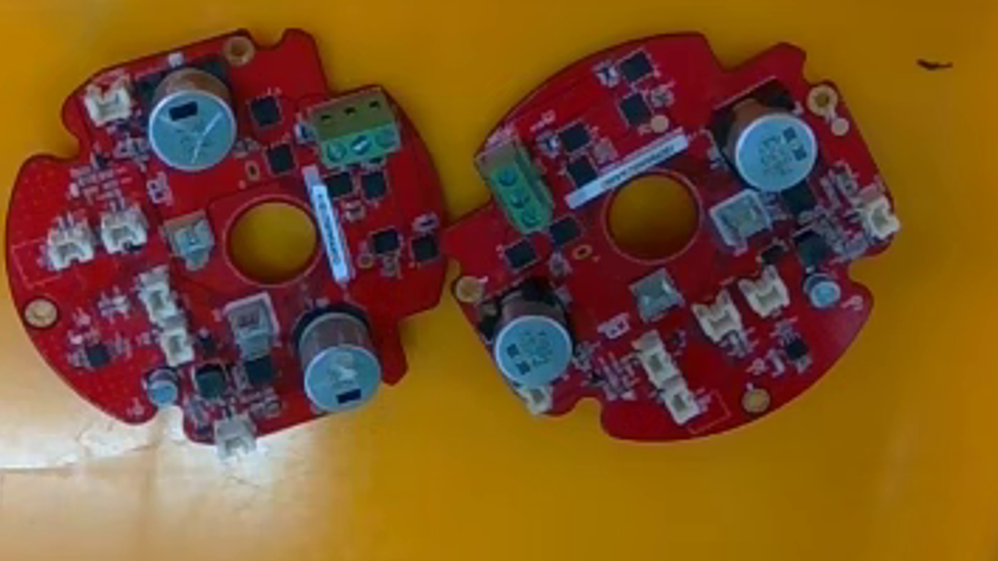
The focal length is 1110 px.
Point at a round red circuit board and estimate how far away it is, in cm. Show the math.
Pixel: (779, 184)
Edges: (480, 333), (864, 141)
Size in the image = sqrt((864 - 480)**2 + (333 - 141)**2) = 429 px
Physical size ~ 9.0 cm
Depth = focal length * physical size / size in the image = 1110 * 9.0 / 429 = 23.3 cm
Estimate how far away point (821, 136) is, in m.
0.229
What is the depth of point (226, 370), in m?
0.242
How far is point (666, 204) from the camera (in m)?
0.239
